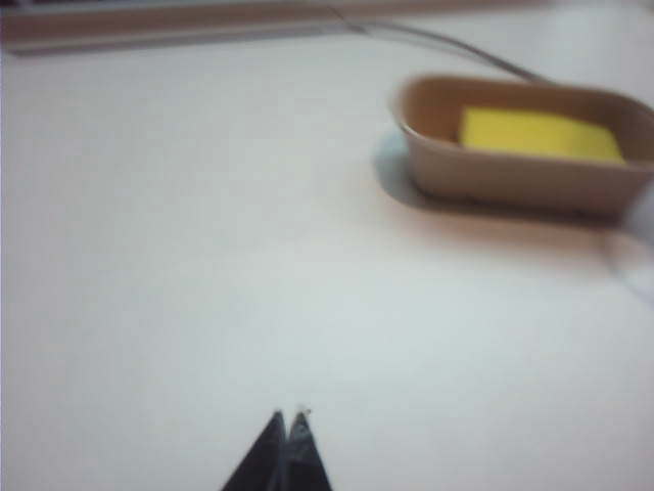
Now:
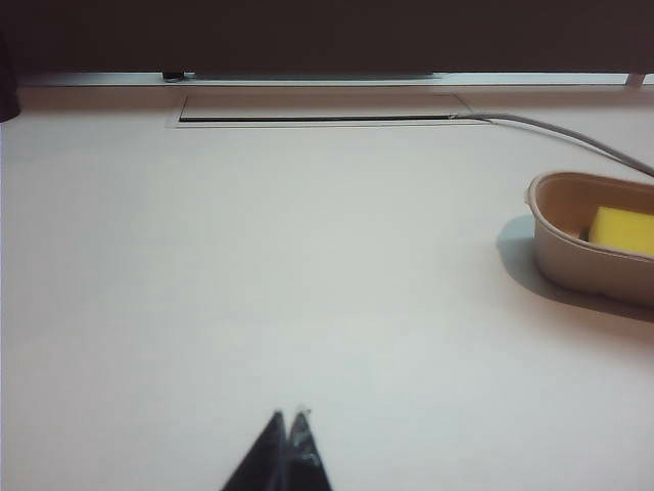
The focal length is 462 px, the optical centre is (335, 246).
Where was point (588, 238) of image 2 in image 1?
[457, 142]
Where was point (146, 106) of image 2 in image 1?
out of view
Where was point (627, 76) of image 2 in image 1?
out of view
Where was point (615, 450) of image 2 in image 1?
[485, 351]
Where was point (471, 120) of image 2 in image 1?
[347, 32]
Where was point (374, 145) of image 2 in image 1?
[242, 67]
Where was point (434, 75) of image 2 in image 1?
out of view
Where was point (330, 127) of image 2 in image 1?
[191, 50]
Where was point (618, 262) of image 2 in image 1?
[483, 164]
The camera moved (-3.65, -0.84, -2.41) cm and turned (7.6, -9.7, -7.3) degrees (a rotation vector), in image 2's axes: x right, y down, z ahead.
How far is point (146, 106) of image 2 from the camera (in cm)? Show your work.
Match in image 1: out of view, so can't triangulate
Estimated depth ≈ 59.2 cm
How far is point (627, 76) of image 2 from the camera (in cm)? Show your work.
Match in image 1: out of view, so can't triangulate
Estimated depth ≈ 70.8 cm
